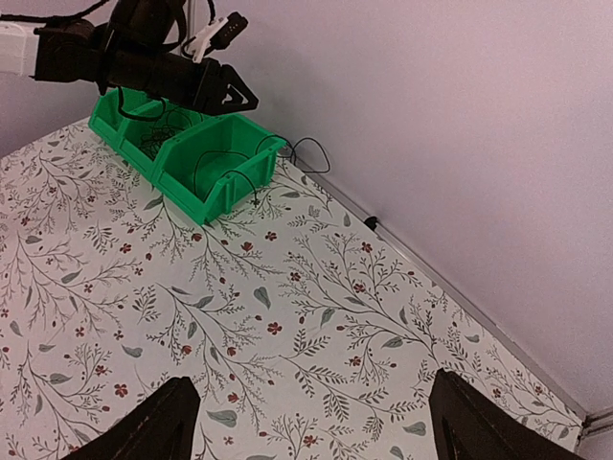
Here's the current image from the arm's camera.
From the viewpoint of this photo, the spot at pixel (84, 376) is 0.290 meters away.
The distance between the lens and the spot at pixel (577, 195) is 0.294 meters.
From the viewpoint of this photo, the spot at pixel (474, 196) is 0.404 meters away.
The direct distance between the spot at pixel (88, 410) and the spot at pixel (474, 196) works out to 0.549 meters.
The spot at pixel (207, 206) lies at roughly 0.421 meters from the camera.
The spot at pixel (191, 97) is at a depth of 0.354 meters.
